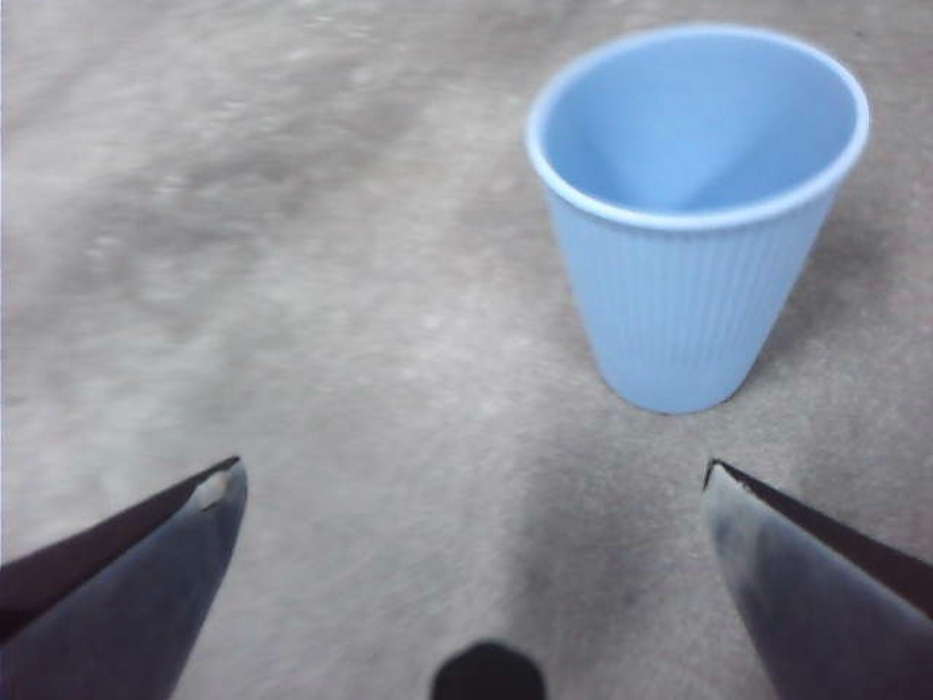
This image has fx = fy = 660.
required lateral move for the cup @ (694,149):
right
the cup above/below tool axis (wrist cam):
up 2.2 inches
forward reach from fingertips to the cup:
4.0 inches
